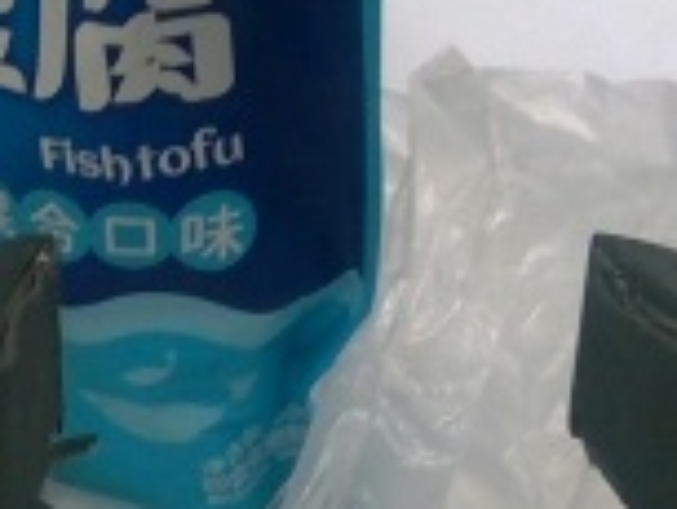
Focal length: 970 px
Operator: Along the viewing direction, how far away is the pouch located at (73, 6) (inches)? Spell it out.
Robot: six inches
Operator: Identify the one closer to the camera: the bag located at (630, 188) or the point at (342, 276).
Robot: the point at (342, 276)
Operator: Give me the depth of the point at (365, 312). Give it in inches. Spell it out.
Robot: eight inches
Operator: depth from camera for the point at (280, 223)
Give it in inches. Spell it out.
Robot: seven inches
